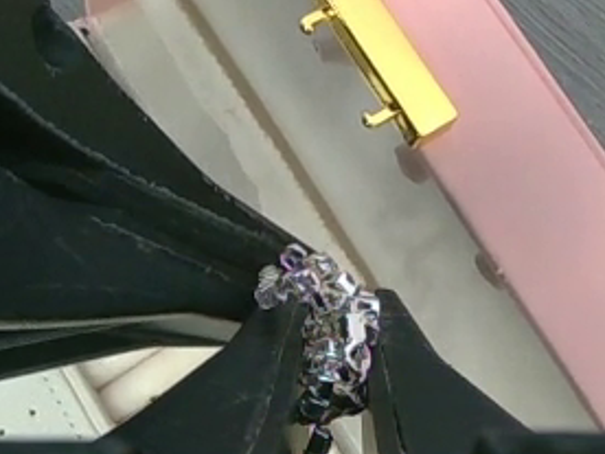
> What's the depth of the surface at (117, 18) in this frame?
About 30.7 cm.
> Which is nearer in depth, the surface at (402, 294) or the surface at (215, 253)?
The surface at (215, 253).
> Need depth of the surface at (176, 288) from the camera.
About 12.9 cm.
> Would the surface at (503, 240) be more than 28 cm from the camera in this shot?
No.
